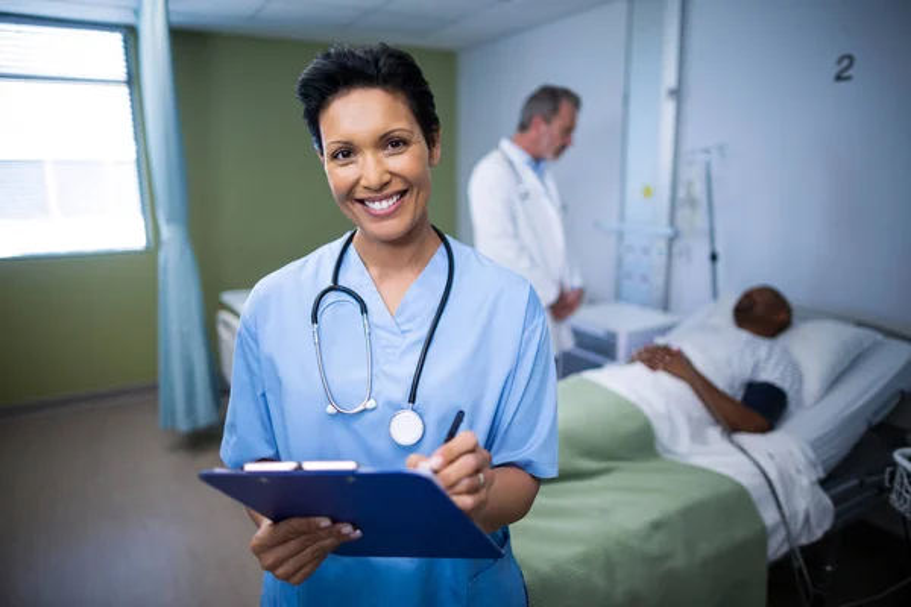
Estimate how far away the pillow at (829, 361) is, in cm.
204.7
